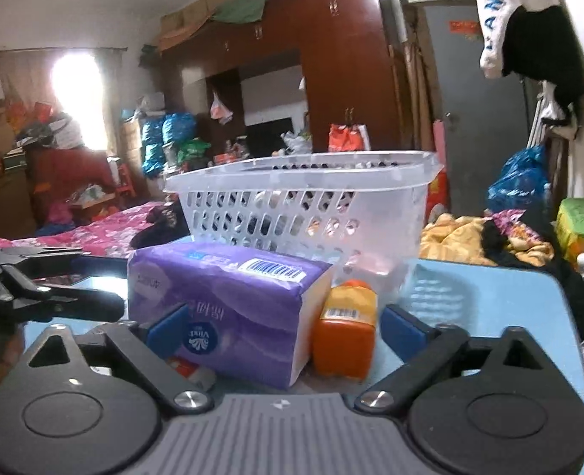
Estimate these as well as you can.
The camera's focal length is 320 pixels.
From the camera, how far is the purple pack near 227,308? 0.17 m
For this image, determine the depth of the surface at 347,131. 2.38 m
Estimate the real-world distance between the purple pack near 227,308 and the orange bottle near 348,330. 0.07 m
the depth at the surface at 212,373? 0.19 m
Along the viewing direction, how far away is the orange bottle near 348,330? 0.18 m
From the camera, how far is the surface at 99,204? 2.56 m
